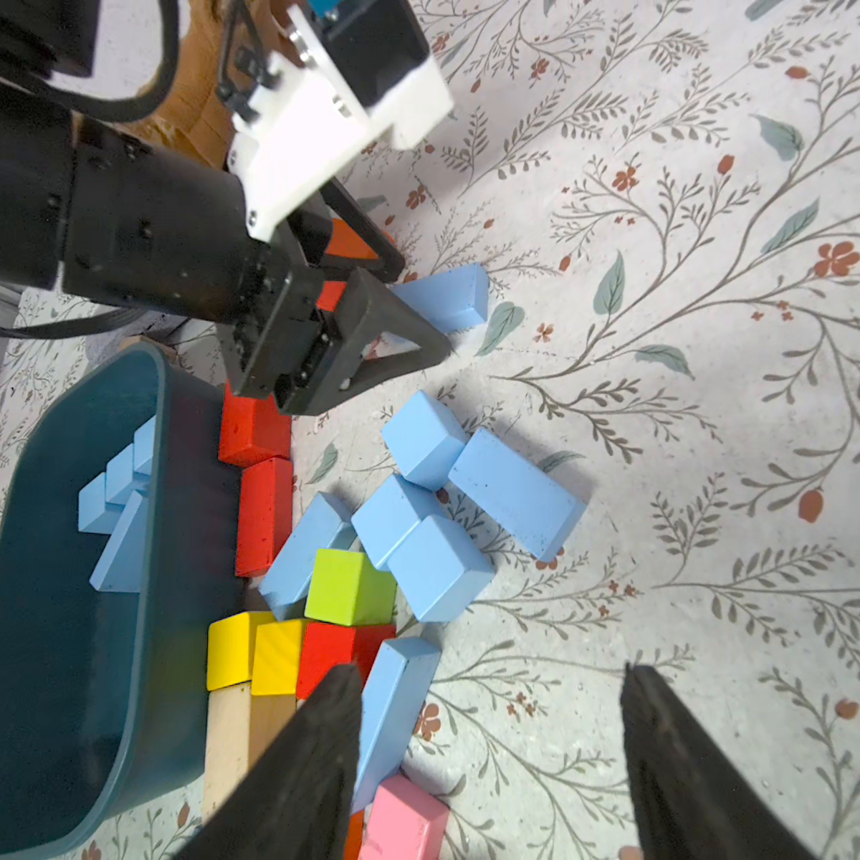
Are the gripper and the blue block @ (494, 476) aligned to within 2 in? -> Yes
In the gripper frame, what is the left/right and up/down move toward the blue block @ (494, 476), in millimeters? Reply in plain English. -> Aligning the claw with the blue block @ (494, 476) in the gripper frame takes 1 mm left and 31 mm down.
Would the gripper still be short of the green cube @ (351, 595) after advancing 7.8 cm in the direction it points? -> Yes
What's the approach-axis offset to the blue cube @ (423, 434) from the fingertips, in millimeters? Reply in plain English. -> Projected onto the approach axis, the distance from the fingertips to the blue cube @ (423, 434) comes to 138 mm.
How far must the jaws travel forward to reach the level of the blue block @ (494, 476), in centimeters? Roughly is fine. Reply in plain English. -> The fingertips would draw even with the blue block @ (494, 476) after a forward move of 12 cm.
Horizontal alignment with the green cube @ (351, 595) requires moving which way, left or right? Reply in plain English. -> Relative to the gripper, the green cube @ (351, 595) is on the left.
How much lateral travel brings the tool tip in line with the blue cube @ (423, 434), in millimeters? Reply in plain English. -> The horizontal offset in the image from the tool tip to the blue cube @ (423, 434) is 34 mm left.
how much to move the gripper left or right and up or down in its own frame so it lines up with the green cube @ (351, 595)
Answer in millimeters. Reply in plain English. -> To line the gripper up with the green cube @ (351, 595) in its own frame, it should move 66 mm left and 76 mm down.
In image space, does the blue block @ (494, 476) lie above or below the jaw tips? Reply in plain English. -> The blue block @ (494, 476) appears above the jaw tips in the image.
